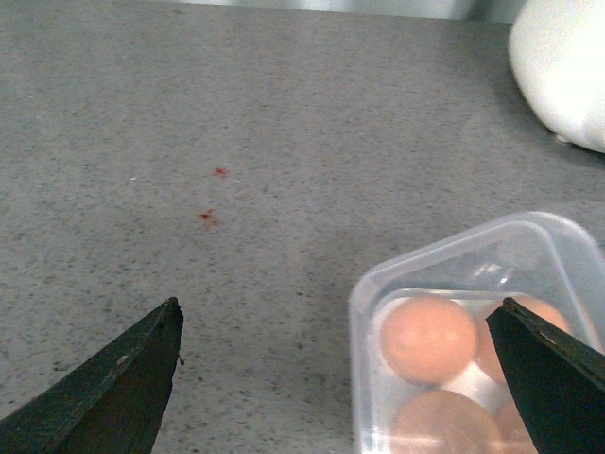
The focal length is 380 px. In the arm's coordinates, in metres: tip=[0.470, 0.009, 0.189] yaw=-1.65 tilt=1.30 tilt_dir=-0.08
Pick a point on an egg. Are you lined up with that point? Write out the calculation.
Egg: at (427, 335)
Spot straight below the gripper: (313, 445)
Error right in the picture ≈ 0.051 m
Error up in the picture ≈ 0.034 m
Picture right, in the arm's axes = (cos(yaw), sin(yaw)) = (cos(-1.65), sin(-1.65)) = (-0.079, -0.997)
Picture up, in the arm's axes = (-sin(yaw), cos(yaw)) = (0.997, -0.079)
Move = error right × picture right + error up × picture up = 0.051 × (-0.079, -0.997) + 0.034 × (0.997, -0.079) = (0.030, -0.054) m
Goal = tip + move = (0.470, 0.009) + (0.030, -0.054) = (0.500, -0.045) m
Length of the move = √(0.030² + (-0.054)²) = 0.062 m
Lined up (within 0.02 m)? 0.062 ≥ 0.02, so no
